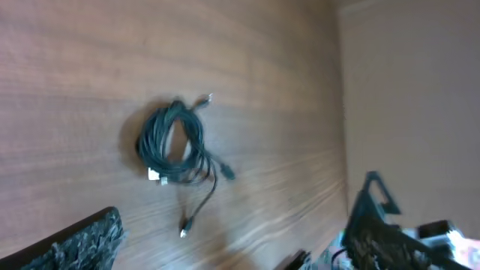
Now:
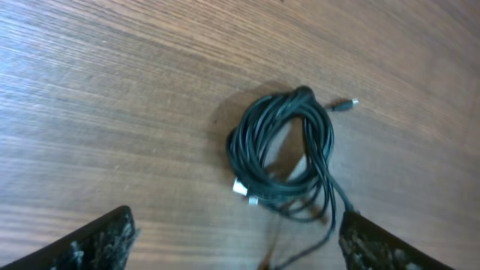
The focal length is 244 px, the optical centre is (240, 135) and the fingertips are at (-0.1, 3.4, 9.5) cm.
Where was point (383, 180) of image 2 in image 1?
[239, 140]
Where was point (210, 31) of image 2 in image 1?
[100, 77]
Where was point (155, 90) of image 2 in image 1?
[72, 130]
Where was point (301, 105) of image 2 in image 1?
[177, 113]
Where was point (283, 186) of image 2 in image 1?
[180, 166]
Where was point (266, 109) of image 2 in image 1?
[156, 120]
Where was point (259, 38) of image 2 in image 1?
[136, 73]
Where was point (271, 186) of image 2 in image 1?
[172, 169]
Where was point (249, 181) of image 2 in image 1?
[158, 170]
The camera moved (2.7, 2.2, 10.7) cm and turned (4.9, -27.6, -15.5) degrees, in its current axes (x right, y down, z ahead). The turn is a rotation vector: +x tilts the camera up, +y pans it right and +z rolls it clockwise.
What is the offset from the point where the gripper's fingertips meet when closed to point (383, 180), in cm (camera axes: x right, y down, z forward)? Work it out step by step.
Match in image 1: (239, 140)
Lens distortion: small
Without the rotation = (239, 140) rotated by (-4.9, 27.6, 15.5) degrees = (360, 180)
Disparity in x = 360 − 383 = -23 px
Pixels from centre = 360 − 240 = 120 px
Depth = (focal length × move right − pixels from centre × move ahead) ÷ disparity = (244 × 2.7 − 120 × 10.7) ÷ (-23) = (658.8 − 1284) ÷ (-23) = -625.2 ÷ (-23) = 27.2 cm
Right of the camera ≈ 16.1 cm
Down from the camera ≈ 5.0 cm
Offset = (right, down, depth) − fingertips = (16.1, 5.0, 27.2) − (-0.1, 3.4, 9.5) = (16.2, 1.6, 17.7) cm
Between the fingers? no
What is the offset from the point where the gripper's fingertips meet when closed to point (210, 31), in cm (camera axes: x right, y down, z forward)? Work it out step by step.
Match in image 1: (100, 77)
Lens distortion: small
Without the rotation = (100, 77) rotated by (-4.9, 27.6, 15.5) degrees = (245, 89)
Disparity in y = 89 − 31 = 58 px
Pixels from centre = 89 − 135 = -46 px
Depth = (focal length × move down − pixels from centre × move ahead) ÷ disparity = (244 × 2.2 − (-46) × 10.7) ÷ 58 = (536.8 − (-492.2)) ÷ 58 = 1029 ÷ 58 = 17.7 cm
Right of the camera = (x − centre x) × depth ÷ focal length = (210 − 240) × 17.7 ÷ 244 = -2.2 cm
Down from the camera = (y − centre y) × depth ÷ focal length = (31 − 135) × 17.7 ÷ 244 = -7.5 cm
Offset = (right, down, depth) − fingertips = (-2.2, -7.5, 17.7) − (-0.1, 3.4, 9.5) = (-2.1, -10.9, 8.2) cm
Between the fingers? no
